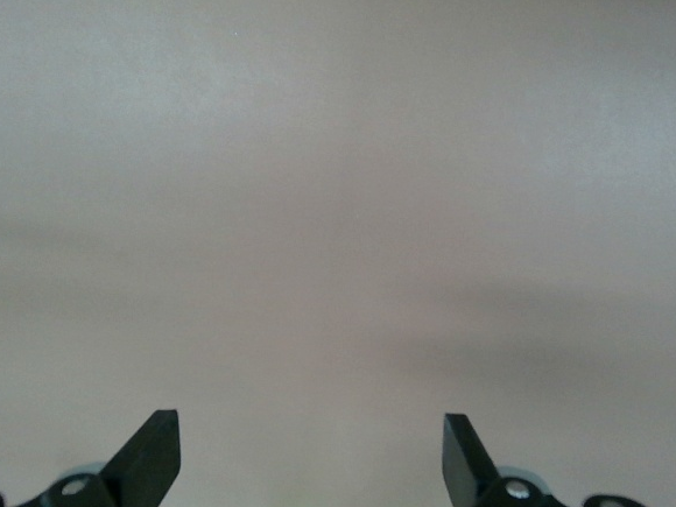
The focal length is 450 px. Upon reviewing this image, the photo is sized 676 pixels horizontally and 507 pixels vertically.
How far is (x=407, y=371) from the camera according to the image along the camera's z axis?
60.7 centimetres

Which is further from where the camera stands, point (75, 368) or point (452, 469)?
point (75, 368)

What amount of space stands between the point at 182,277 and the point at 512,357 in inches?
17.72

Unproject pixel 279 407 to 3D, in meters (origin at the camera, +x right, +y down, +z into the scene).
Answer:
(-0.081, 0.214, 0.625)

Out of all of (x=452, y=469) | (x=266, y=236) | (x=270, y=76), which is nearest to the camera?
(x=452, y=469)

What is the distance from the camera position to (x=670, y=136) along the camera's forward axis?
1.750 ft

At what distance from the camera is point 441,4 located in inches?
20.29

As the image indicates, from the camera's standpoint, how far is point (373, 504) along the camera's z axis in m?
0.65

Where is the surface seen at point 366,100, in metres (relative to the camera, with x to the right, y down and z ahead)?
(0.034, -0.183, 0.540)

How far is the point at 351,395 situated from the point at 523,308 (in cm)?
25.9

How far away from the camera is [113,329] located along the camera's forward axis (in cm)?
61.2

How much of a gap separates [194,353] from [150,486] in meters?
0.51

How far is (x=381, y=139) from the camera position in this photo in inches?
21.59

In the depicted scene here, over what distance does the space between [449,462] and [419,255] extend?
447mm

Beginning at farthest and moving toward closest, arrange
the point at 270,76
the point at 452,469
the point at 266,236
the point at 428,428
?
the point at 428,428 → the point at 266,236 → the point at 270,76 → the point at 452,469

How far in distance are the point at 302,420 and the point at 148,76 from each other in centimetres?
48.7

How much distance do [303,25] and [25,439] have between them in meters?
0.69

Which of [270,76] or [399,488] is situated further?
[399,488]

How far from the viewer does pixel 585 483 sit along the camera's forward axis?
628 millimetres

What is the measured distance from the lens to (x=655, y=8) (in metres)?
0.51

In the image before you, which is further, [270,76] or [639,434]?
[639,434]

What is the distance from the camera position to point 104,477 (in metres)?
0.11

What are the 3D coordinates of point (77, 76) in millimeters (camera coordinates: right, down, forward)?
(-315, -215, 549)
